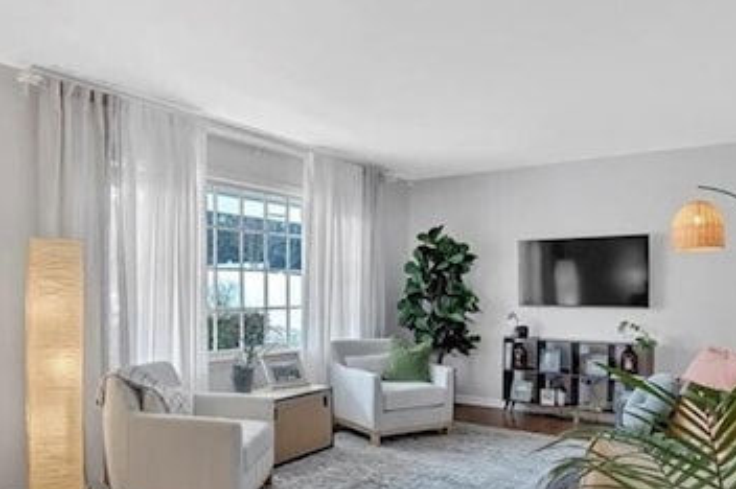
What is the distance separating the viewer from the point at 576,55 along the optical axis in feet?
12.0

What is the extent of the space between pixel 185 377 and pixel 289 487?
3.55 feet

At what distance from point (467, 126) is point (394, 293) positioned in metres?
2.57

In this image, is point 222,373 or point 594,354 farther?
point 594,354

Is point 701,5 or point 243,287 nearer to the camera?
point 701,5

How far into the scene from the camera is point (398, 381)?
17.8 feet

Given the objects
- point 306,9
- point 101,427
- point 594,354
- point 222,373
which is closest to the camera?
point 306,9

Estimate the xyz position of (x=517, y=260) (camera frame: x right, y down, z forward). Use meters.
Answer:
(1.46, 0.19, 6.74)

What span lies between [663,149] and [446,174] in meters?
2.00

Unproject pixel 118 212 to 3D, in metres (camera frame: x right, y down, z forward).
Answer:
(-1.56, -0.20, 3.84)

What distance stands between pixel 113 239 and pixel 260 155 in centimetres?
191

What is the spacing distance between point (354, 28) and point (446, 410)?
333cm

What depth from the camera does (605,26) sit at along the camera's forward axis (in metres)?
3.28

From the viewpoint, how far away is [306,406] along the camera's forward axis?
15.0ft

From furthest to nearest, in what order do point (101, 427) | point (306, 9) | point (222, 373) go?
point (222, 373)
point (101, 427)
point (306, 9)

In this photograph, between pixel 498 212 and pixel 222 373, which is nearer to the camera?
pixel 222 373

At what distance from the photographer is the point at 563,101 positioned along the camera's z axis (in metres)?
4.50

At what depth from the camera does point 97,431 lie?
3.53 m

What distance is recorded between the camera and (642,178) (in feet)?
20.4

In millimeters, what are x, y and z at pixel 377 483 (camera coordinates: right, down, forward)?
(51, 1510, 3942)

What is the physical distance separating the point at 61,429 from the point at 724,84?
4.33 m

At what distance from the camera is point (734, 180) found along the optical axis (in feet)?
19.2

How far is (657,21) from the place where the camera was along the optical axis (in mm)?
3255
